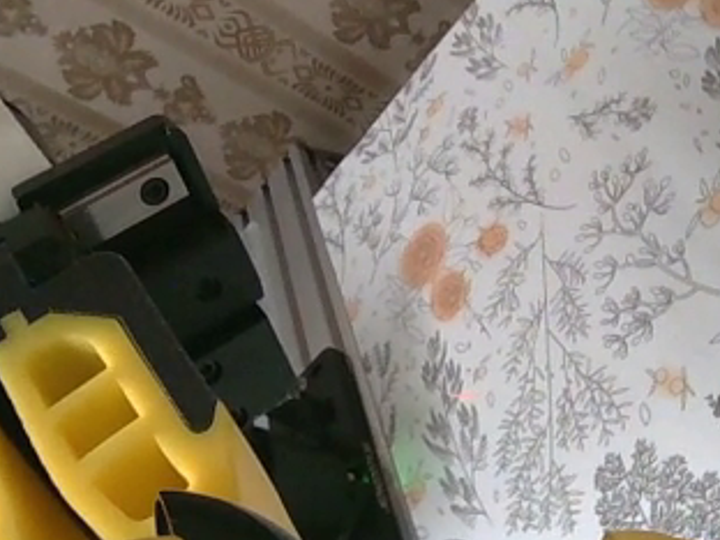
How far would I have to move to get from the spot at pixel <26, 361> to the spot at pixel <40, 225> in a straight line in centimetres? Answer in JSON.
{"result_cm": 2.8}

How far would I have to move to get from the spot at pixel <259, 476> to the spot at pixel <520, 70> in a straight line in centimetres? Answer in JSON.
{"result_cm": 42.5}

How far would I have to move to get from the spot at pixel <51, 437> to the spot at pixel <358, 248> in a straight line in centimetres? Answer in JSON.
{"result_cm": 45.3}

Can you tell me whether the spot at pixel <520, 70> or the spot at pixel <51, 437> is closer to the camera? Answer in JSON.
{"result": "spot at pixel <51, 437>"}

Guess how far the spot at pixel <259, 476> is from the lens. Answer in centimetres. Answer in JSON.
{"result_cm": 13.0}

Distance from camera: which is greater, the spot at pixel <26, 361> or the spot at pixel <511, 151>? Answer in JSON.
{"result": "spot at pixel <511, 151>"}

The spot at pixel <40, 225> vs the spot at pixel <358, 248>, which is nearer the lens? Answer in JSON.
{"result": "spot at pixel <40, 225>"}

